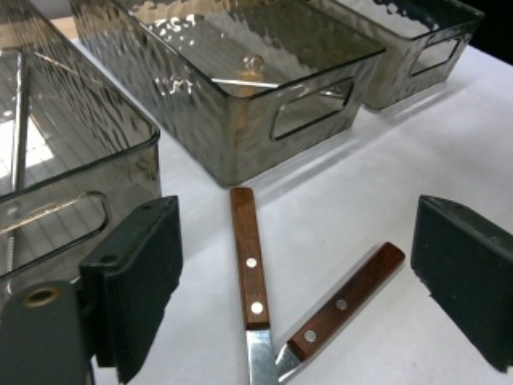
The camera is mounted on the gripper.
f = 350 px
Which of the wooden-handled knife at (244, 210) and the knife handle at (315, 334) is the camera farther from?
wooden-handled knife
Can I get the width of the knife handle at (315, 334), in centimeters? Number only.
1.4
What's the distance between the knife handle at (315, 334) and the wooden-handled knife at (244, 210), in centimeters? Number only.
8.7
